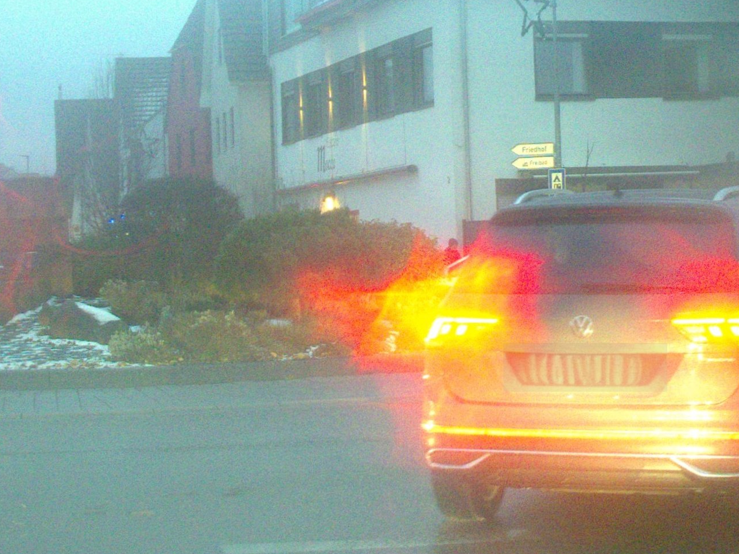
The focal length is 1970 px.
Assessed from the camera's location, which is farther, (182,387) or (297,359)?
(297,359)

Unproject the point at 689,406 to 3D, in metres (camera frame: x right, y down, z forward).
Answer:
(1.37, 0.55, 8.41)

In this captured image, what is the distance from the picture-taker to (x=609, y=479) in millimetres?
8438

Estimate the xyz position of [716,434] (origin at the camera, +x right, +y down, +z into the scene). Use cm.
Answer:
(148, 67, 836)

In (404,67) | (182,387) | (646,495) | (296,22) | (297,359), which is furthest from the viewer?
(296,22)

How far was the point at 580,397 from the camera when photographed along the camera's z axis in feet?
28.1

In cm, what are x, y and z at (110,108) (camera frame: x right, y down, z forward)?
(-892, -575, 6762)

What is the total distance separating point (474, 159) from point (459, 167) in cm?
76

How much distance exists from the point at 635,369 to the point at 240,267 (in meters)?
11.2

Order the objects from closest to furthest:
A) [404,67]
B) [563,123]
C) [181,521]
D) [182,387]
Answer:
1. [181,521]
2. [182,387]
3. [563,123]
4. [404,67]

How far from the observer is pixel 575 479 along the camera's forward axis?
8.49 metres

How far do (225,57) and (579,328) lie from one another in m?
59.9

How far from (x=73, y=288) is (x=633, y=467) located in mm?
15157

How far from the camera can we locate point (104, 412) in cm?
1489

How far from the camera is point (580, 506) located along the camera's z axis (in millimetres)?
8490

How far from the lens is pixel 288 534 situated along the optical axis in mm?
9445

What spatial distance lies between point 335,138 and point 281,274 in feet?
106

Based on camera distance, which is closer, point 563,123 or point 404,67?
point 563,123

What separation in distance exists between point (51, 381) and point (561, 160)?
23759mm

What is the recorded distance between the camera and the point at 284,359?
59.5ft

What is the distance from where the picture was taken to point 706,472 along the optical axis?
835 cm

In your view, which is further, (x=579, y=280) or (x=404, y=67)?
(x=404, y=67)

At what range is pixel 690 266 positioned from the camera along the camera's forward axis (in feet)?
27.8
